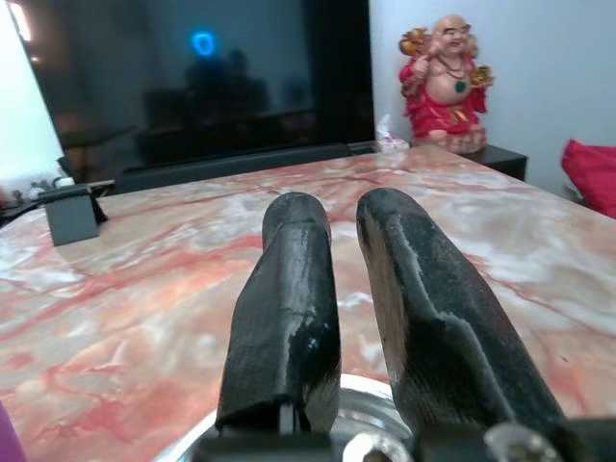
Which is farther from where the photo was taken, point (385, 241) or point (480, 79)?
point (480, 79)

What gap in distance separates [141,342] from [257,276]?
301 millimetres

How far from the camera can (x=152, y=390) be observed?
276 mm

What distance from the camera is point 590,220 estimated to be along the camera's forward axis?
1.432 ft

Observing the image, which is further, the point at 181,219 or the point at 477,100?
the point at 477,100

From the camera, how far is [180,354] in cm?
30.7

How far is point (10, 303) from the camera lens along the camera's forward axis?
16.58 inches

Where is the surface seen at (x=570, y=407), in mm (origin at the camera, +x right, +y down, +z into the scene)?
(152, 107, 224)

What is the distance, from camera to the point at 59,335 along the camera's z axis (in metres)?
0.353

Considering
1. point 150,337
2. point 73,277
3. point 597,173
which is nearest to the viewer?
point 150,337

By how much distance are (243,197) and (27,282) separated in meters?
0.326

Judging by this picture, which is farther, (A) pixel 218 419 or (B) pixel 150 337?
(B) pixel 150 337

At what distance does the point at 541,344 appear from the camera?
271mm

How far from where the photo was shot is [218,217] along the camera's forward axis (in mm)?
591

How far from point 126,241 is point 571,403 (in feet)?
1.740

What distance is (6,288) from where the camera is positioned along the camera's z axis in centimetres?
45.7

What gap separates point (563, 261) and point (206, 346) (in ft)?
1.096

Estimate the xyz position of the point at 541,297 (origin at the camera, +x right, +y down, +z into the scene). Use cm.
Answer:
(19.2, 6.1, 31.9)

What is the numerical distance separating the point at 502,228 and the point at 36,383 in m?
0.470

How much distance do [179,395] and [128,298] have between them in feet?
0.547

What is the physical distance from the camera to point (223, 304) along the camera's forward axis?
0.365 m

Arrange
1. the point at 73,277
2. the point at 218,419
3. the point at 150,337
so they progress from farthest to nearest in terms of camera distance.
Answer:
the point at 73,277 → the point at 150,337 → the point at 218,419

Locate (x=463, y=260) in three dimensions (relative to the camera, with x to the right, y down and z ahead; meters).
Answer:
(0.029, 0.007, 0.072)
